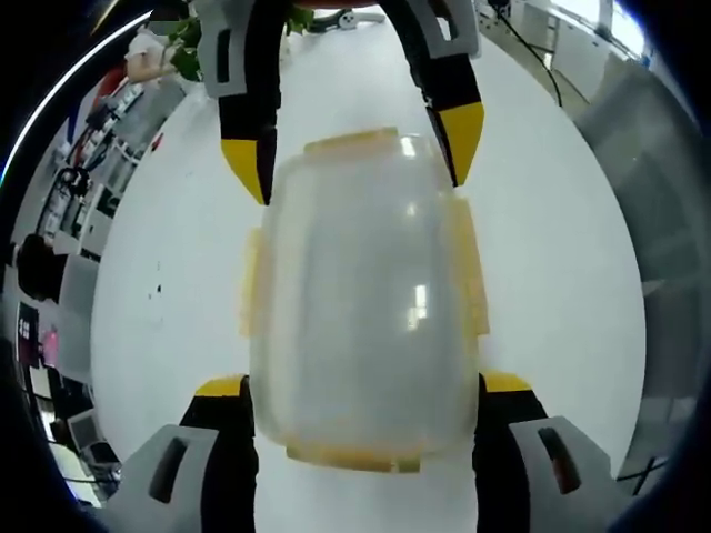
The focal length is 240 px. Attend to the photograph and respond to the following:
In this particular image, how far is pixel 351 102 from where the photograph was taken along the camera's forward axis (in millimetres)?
253

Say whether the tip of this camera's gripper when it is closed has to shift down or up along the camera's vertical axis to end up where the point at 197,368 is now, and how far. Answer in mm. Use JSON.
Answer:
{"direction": "down", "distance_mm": 55}

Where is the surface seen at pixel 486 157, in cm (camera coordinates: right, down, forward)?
(11.9, -10.5, 18.5)

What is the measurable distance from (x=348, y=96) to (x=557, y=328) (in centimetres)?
35.2

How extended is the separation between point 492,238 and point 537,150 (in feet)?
0.432

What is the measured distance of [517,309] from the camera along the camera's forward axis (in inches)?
5.59

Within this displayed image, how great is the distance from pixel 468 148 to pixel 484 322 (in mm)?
114

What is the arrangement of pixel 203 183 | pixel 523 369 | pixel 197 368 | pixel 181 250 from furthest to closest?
1. pixel 203 183
2. pixel 181 250
3. pixel 197 368
4. pixel 523 369

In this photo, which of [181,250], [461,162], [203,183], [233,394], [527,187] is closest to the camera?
[233,394]

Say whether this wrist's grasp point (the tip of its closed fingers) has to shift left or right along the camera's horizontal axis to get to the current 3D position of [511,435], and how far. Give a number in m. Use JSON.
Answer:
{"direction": "right", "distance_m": 0.050}

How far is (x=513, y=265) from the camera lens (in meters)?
0.152

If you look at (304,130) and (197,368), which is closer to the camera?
(197,368)

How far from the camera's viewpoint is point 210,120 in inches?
14.73

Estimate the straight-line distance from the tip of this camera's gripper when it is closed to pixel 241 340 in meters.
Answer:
0.121

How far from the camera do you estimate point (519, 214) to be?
161 millimetres

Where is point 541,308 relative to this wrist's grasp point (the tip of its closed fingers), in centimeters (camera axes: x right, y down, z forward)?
(13.7, -2.0, 1.2)

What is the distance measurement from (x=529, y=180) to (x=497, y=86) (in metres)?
0.186

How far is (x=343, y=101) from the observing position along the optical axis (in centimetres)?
25.8

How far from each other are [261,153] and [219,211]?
19.3cm

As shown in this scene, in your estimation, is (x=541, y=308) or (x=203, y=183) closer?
(x=541, y=308)

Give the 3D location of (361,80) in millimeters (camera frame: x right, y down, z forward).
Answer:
(0, -279, 271)

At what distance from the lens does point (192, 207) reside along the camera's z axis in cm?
26.9

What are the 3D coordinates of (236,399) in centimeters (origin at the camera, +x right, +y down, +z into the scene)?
(-4.9, 5.1, 7.2)

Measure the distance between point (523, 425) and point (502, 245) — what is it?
5.48 inches

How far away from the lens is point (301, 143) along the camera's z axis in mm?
245

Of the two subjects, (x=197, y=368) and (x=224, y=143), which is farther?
(x=197, y=368)

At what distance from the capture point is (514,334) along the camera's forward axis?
0.137 m
